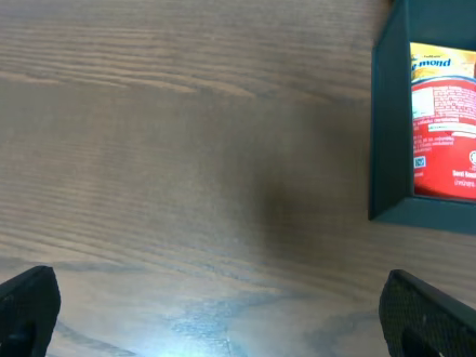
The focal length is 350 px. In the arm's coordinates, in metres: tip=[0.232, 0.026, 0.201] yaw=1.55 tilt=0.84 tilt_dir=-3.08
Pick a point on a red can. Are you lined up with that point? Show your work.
Red can: pixel (453, 169)
Where the gripper would land if lowered vertically: (240, 298)
Error right in the picture ≈ 0.151 m
Error up in the picture ≈ 0.082 m
Picture right, in the arm's axes = (cos(yaw), sin(yaw)) = (cos(1.55), sin(1.55)) = (0.021, 1.000)
Picture up, in the arm's axes = (-sin(yaw), cos(yaw)) = (-1.000, 0.021)
Move = error right * picture right + error up * picture up = 0.151 * (0.021, 1.000) + 0.082 * (-1.000, 0.021) = (-0.079, 0.153) m
Target = tip + move = (0.232, 0.026) + (-0.079, 0.153) = (0.153, 0.179) m
Length of the move = sqrt((-0.079)^2 + 0.153^2) = 0.172 m
Lined up (within 0.02 m)? 0.172 >= 0.02, so no
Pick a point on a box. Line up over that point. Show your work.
Box: pixel (463, 7)
Where the gripper would land if lowered vertically: (240, 298)
Error right in the picture ≈ 0.195 m
Error up in the picture ≈ 0.229 m
Picture right, in the arm's axes = (cos(yaw), sin(yaw)) = (cos(1.55), sin(1.55)) = (0.021, 1.000)
Picture up, in the arm's axes = (-sin(yaw), cos(yaw)) = (-1.000, 0.021)
Move = error right * picture right + error up * picture up = 0.195 * (0.021, 1.000) + 0.229 * (-1.000, 0.021) = (-0.225, 0.200) m
Target = tip + move = (0.232, 0.026) + (-0.225, 0.200) = (0.007, 0.226) m
Length of the move = sqrt((-0.225)^2 + 0.200^2) = 0.301 m
Lined up before the move (within 0.02 m)? 0.301 >= 0.02, so no
